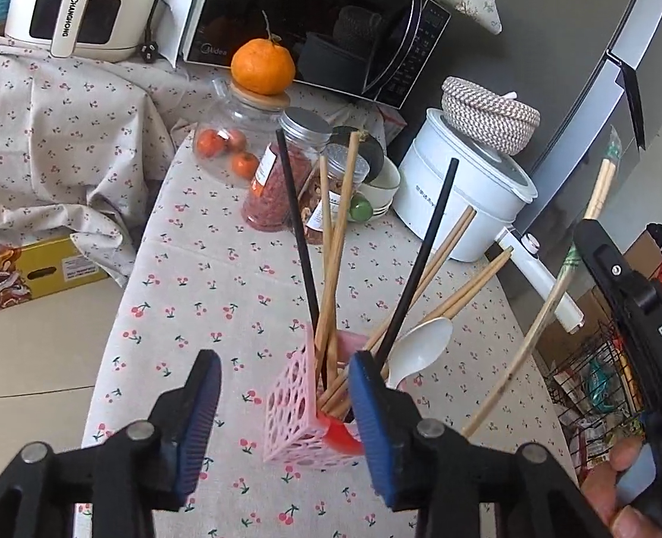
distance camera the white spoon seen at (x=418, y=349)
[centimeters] 23.2 cm
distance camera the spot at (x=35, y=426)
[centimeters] 38.3 cm
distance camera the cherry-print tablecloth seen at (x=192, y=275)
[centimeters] 34.3 cm
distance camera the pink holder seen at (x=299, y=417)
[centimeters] 21.2 cm
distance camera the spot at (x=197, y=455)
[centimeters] 7.9 cm
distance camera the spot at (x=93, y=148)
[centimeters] 43.9 cm
